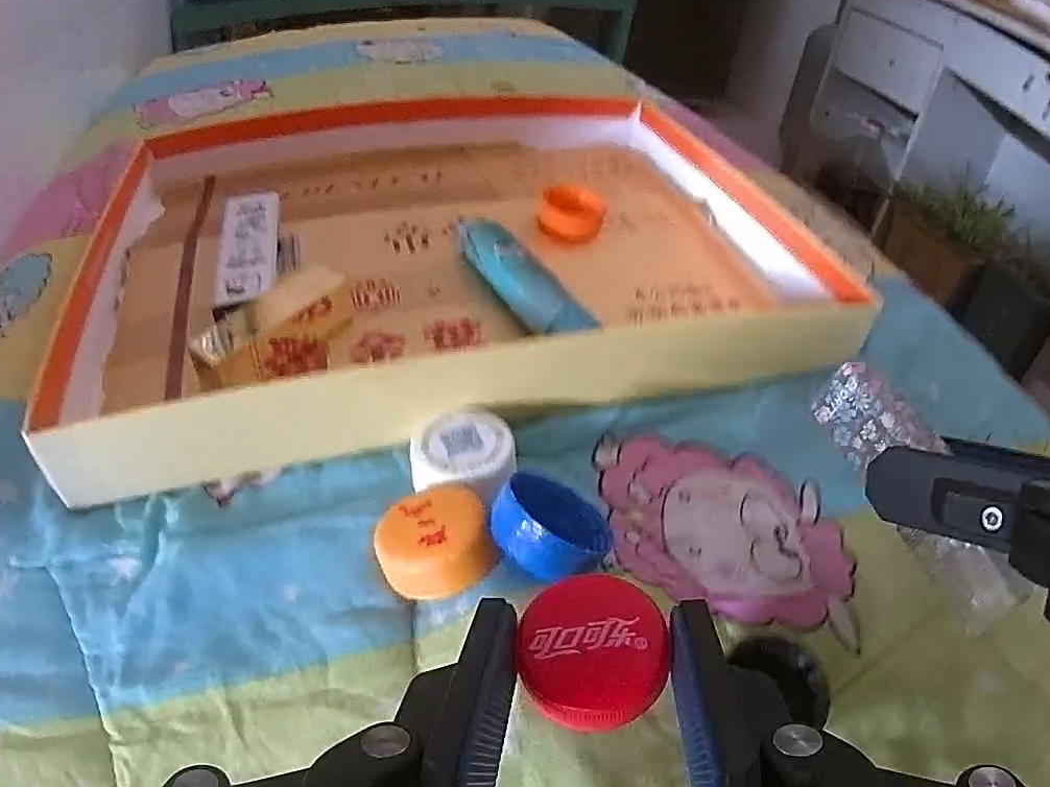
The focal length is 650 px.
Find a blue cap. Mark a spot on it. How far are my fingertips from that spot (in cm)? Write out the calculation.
Where the fingertips would meet: at (596, 618), depth ≈ 13.1 cm
Blue cap: at (550, 525), depth ≈ 16.1 cm
Ahead = object depth − fingertip depth = 16.1 − 13.1 = 3.0 cm
Right of the fingertips ≈ -1.2 cm
Down from the fingertips ≈ -1.6 cm
Straight-line distance = √(ahead² + right² + down²) = √(3.0² + (-1.2)² + (-1.6)²) = 3.6 cm
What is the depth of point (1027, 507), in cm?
10.9
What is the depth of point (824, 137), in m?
1.46
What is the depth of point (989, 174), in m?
1.30
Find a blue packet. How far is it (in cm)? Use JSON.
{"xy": [522, 275], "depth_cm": 23.4}
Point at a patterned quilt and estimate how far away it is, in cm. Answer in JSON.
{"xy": [89, 729], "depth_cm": 10.9}
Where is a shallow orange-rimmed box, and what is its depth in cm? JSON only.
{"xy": [296, 429], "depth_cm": 16.6}
